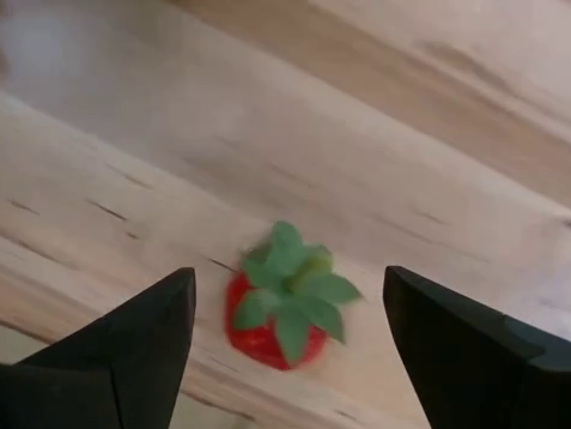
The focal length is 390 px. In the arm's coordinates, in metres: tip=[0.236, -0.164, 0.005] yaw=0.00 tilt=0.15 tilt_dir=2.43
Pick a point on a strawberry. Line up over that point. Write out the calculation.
Strawberry: at (280, 304)
Where the gripper would land: (297, 256)
Error right in the picture ≈ -0.005 m
Error up in the picture ≈ -0.015 m
Picture right, in the arm's axes = (cos(yaw), sin(yaw)) = (cos(0.00), sin(0.00)) = (1.000, 0.000)
Picture up, in the arm's axes = (-sin(yaw), cos(yaw)) = (0.000, 1.000)
Move = error right · picture right + error up · picture up = -0.005 · (1.000, 0.000) + (-0.015) · (0.000, 1.000) = (-0.005, -0.015) m
New position = tip + move = (0.236, -0.164) + (-0.005, -0.015) = (0.231, -0.179) m
Distance to move = √((-0.005)² + (-0.015)²) = 0.016 m
Lined up to begin with (within 0.02 m)? 0.016 < 0.02, so yes
